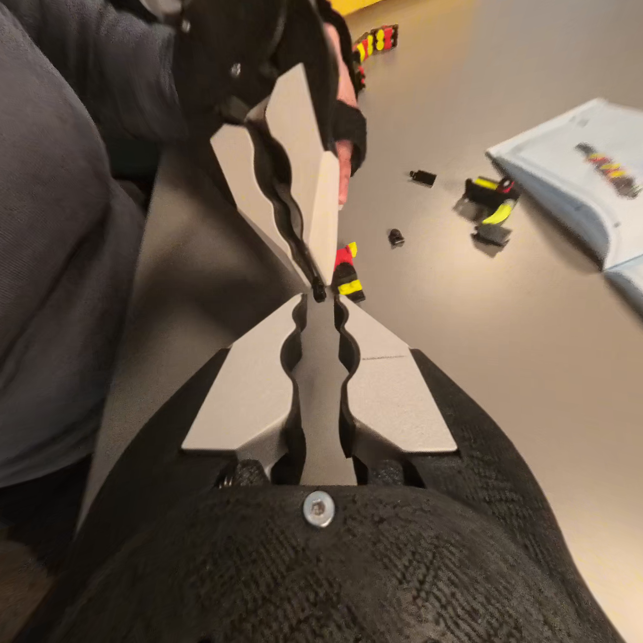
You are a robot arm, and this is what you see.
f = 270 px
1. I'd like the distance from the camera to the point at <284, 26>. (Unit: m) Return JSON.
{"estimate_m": 0.123}
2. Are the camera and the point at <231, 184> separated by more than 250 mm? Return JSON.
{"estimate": false}
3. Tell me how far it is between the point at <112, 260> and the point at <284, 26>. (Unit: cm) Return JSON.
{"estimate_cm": 22.0}
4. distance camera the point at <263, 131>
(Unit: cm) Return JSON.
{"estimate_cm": 15.8}
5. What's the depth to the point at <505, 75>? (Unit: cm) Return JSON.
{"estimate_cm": 25.5}
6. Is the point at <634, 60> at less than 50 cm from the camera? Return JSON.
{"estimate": true}
